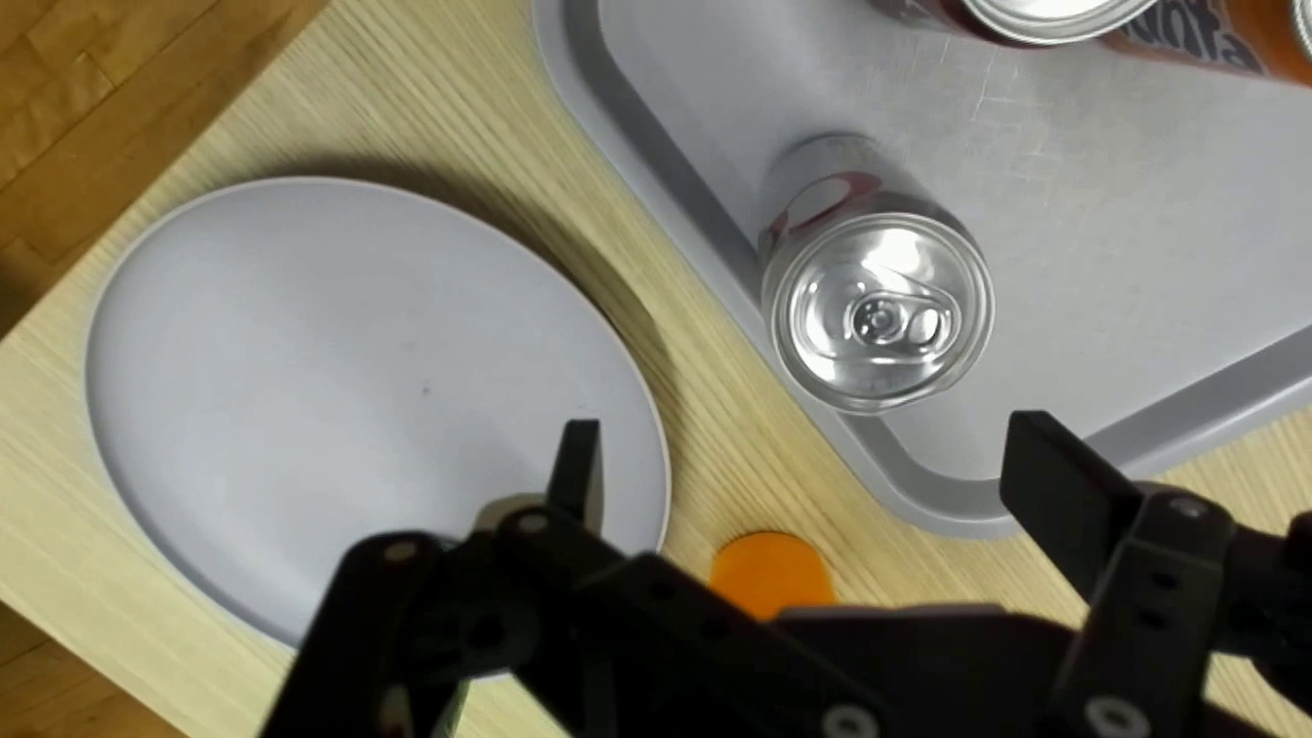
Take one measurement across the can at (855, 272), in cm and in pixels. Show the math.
Actual size ≈ 5.1 cm
Edges: (762, 305), (968, 234)
Apparent size = √((968 − 762)² + (305 − 234)²) = 218 px
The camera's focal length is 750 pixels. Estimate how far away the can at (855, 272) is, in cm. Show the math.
Depth = focal length × actual size / apparent size = 750 × 5.1 / 218 = 17.5 cm
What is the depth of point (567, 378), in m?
0.320
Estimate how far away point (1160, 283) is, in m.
0.281
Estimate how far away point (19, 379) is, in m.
0.351
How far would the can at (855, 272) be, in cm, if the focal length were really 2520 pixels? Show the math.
Depth = focal length × actual size / apparent size = 2520 × 5.1 / 218 = 59.0 cm
